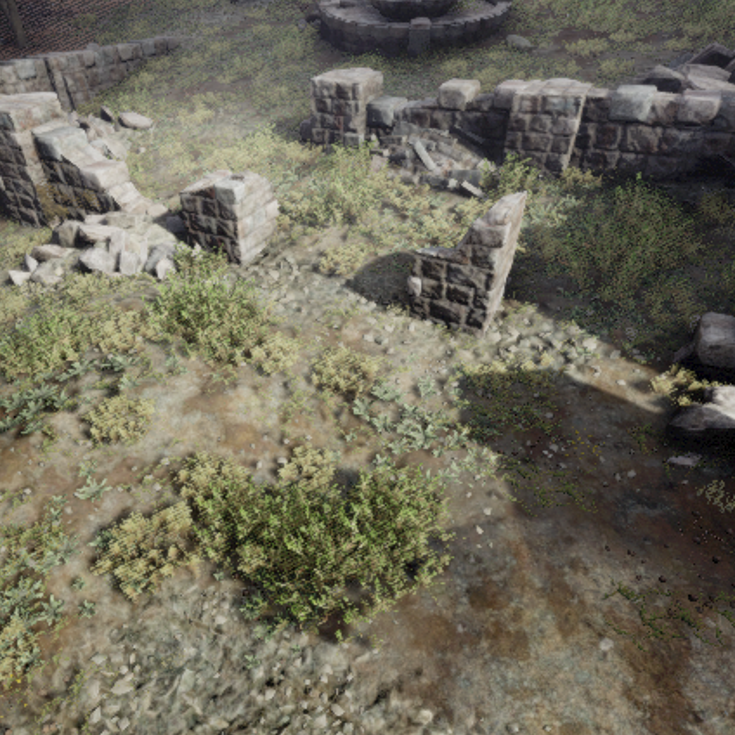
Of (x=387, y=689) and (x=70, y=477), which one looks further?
(x=70, y=477)

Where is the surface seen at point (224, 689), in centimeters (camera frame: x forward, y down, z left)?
(533, 334, 148)

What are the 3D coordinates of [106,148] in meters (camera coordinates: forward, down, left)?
(14.55, -5.74, 6.93)

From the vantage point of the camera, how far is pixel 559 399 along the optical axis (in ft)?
27.7

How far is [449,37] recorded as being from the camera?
726 inches

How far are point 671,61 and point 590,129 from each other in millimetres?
5809

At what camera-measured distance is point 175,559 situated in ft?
20.1

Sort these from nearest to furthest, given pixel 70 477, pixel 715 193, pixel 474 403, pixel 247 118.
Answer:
pixel 70 477
pixel 474 403
pixel 715 193
pixel 247 118

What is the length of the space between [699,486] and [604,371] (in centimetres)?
209

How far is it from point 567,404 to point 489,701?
14.4 ft

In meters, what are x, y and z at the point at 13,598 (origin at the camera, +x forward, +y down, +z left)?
(5.49, 2.55, 3.90)

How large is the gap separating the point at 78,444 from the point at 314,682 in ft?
14.0

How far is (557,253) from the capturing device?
1031 cm

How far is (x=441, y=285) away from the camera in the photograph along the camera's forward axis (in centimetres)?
910

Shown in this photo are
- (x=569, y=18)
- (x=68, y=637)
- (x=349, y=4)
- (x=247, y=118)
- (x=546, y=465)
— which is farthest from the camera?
(x=349, y=4)

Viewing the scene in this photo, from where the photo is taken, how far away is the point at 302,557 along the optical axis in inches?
235

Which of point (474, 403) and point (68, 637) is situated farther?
point (474, 403)

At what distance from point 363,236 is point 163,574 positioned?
25.1 ft

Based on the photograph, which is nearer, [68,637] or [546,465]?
[68,637]

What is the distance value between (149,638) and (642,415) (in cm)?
706

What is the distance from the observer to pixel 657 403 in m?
8.34

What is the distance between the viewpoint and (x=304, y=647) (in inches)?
224

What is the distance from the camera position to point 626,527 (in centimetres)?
688
